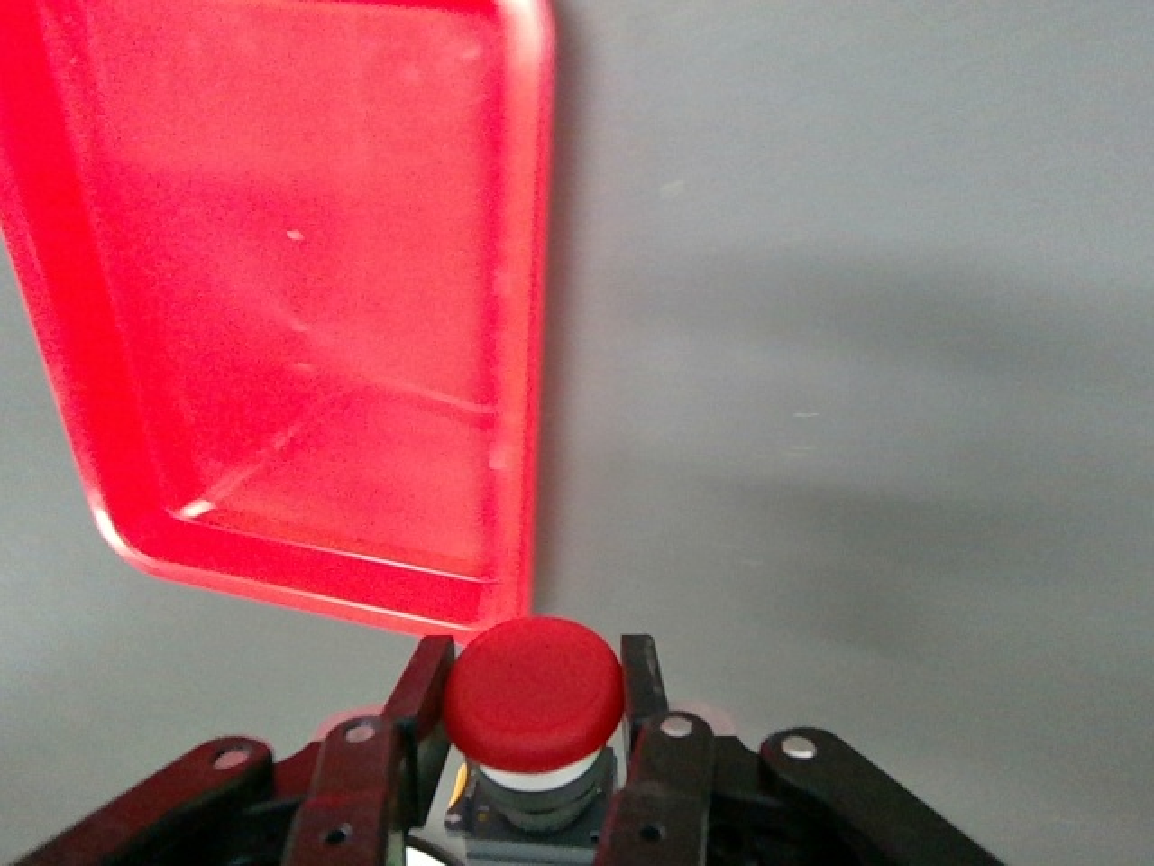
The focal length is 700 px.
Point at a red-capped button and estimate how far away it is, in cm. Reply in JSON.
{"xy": [534, 702], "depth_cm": 13.0}
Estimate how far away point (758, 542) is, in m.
0.35
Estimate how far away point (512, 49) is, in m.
0.26
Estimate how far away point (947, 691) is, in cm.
37.0
